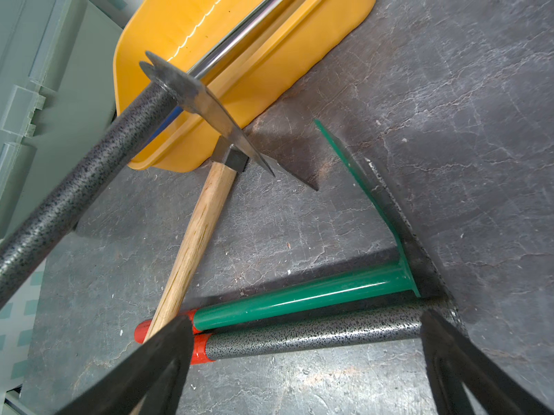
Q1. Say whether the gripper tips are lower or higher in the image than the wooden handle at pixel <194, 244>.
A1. In the image, the gripper tips appear lower than the wooden handle at pixel <194, 244>.

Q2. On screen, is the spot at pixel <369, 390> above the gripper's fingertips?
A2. No.

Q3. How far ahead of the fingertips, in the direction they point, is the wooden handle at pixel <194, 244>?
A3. Something like 0.145 m.

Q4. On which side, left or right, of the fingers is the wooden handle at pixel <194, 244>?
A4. My answer: left.

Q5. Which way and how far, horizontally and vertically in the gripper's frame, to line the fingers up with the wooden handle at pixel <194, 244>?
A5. You'd move 0.123 m left and 0.067 m down.

